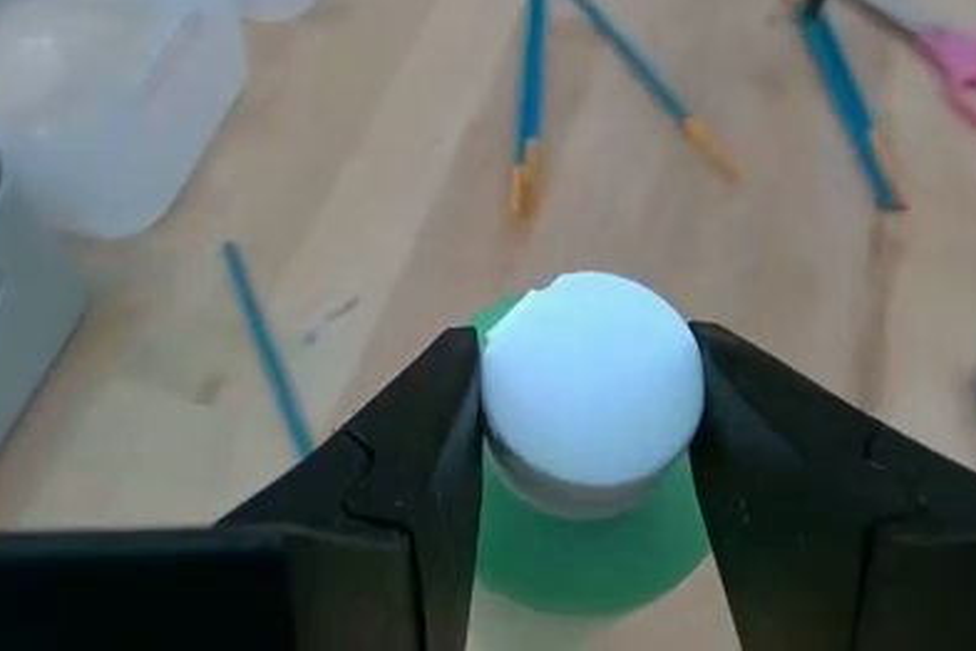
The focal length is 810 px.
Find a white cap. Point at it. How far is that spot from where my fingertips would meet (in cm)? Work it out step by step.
Where the fingertips would meet: at (575, 352), depth ≈ 11.0 cm
White cap: at (589, 378), depth ≈ 9.3 cm
Ahead = object depth - fingertip depth = 9.3 - 11.0 = -1.7 cm
Right of the fingertips ≈ 0.0 cm
Down from the fingertips ≈ 0.0 cm
Straight-line distance = √(ahead² + right² + down²) = √((-1.7)² + 0.0² + 0.0²) = 1.7 cm
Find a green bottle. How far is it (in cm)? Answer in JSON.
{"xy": [589, 535], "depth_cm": 10.6}
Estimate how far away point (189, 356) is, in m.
0.327
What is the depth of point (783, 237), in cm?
35.0
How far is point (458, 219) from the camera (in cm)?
36.0
